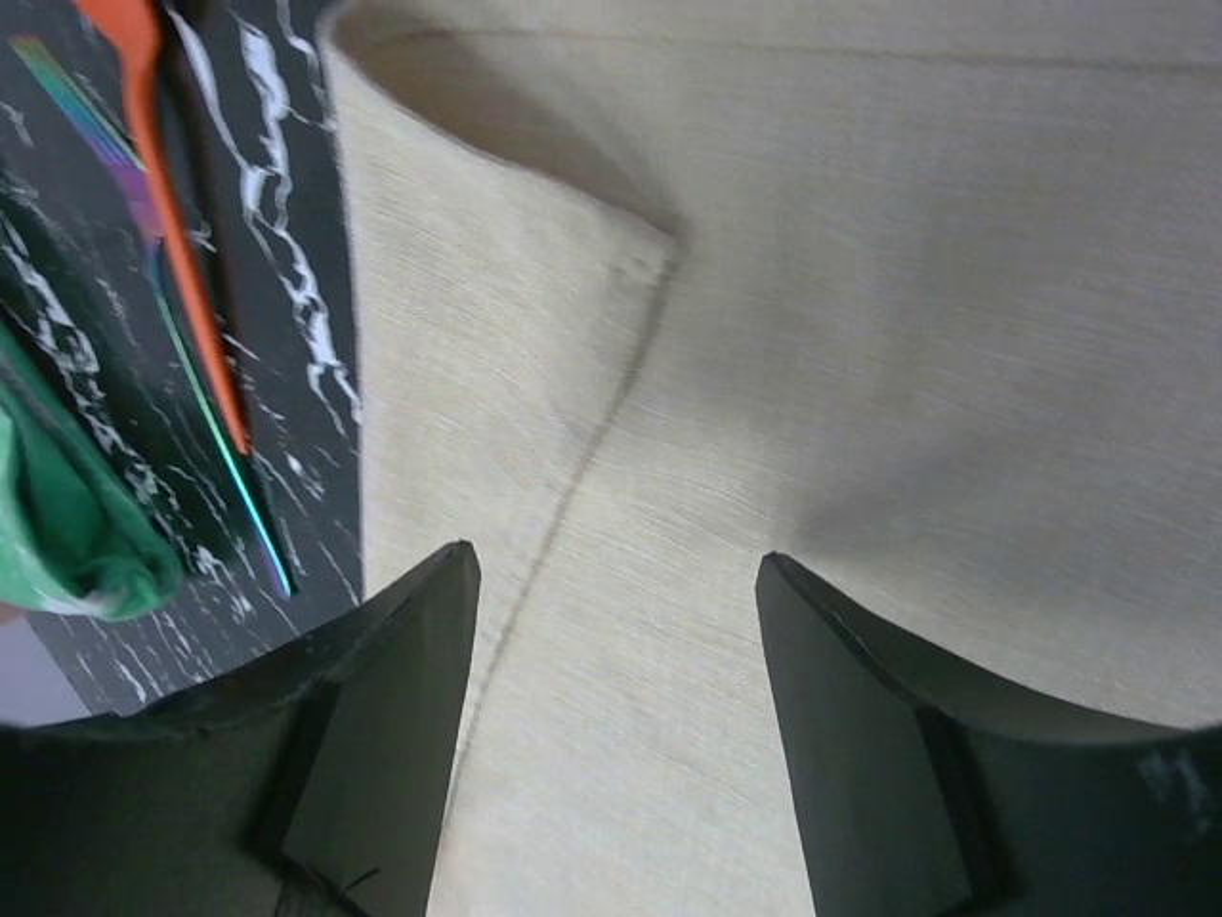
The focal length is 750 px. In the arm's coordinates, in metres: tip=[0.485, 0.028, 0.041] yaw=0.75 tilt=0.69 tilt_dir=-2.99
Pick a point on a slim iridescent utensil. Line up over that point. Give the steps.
Slim iridescent utensil: pixel (96, 128)
Going straight down, the gripper lands at: (684, 499)
Gap right in the picture ≈ -0.216 m
Gap up in the picture ≈ 0.070 m
Picture right, in the arm's axes = (cos(yaw), sin(yaw)) = (cos(0.75), sin(0.75)) = (0.732, 0.682)
Picture up, in the arm's axes = (-sin(yaw), cos(yaw)) = (-0.682, 0.732)
Move = gap right × picture right + gap up × picture up = -0.216 × (0.732, 0.682) + 0.070 × (-0.682, 0.732) = (-0.206, -0.096) m
New position = tip + move = (0.485, 0.028) + (-0.206, -0.096) = (0.279, -0.068) m
Length of the move = √((-0.206)² + (-0.096)²) = 0.227 m
Lined up before the move (within 0.02 m)? 0.227 ≥ 0.02, so no
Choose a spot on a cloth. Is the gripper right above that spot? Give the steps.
Cloth: pixel (913, 367)
Going straight down, the gripper lands at: (684, 499)
Gap right in the picture ≈ 0.044 m
Gap up in the picture ≈ 0.041 m
Picture right, in the arm's axes = (cos(yaw), sin(yaw)) = (cos(0.75), sin(0.75)) = (0.732, 0.682)
Picture up, in the arm's axes = (-sin(yaw), cos(yaw)) = (-0.682, 0.732)
Move = gap right × picture right + gap up × picture up = 0.044 × (0.732, 0.682) + 0.041 × (-0.682, 0.732) = (0.004, 0.060) m
New position = tip + move = (0.485, 0.028) + (0.004, 0.060) = (0.489, 0.088) m
Length of the move = √(0.004² + 0.060²) = 0.060 m
Lined up (within 0.02 m)? 0.060 ≥ 0.02, so no
